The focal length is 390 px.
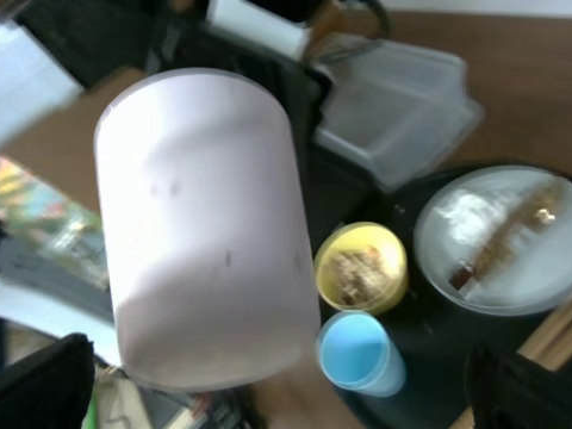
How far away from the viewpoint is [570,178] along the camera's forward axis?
1.471ft

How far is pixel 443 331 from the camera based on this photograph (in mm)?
446

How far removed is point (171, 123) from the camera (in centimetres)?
12.3

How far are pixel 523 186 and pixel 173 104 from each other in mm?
477

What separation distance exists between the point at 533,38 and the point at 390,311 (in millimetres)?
494

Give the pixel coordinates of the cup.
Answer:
[199,227]

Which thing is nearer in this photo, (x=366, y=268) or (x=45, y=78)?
(x=45, y=78)

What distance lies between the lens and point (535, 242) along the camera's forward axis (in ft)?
1.45

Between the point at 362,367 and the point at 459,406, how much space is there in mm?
103

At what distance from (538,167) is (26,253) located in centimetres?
57.1

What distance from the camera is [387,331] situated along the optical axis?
48.3 centimetres

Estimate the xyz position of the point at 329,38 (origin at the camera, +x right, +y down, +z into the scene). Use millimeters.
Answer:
(111, -449, 985)

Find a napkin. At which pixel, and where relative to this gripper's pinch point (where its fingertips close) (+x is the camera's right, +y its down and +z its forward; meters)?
[460,215], offset (0.223, -0.034, 0.398)

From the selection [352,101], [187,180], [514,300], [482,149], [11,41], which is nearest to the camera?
[187,180]

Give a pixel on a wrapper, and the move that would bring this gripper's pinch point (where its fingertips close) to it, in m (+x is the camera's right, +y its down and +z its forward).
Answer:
(496,249), offset (0.236, 0.005, 0.339)

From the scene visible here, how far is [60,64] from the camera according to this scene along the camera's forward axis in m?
0.23

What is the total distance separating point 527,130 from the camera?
534 millimetres

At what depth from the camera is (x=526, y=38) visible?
0.62 metres

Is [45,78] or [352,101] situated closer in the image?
[45,78]

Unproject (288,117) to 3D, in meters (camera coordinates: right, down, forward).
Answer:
(0.001, -0.046, 0.182)
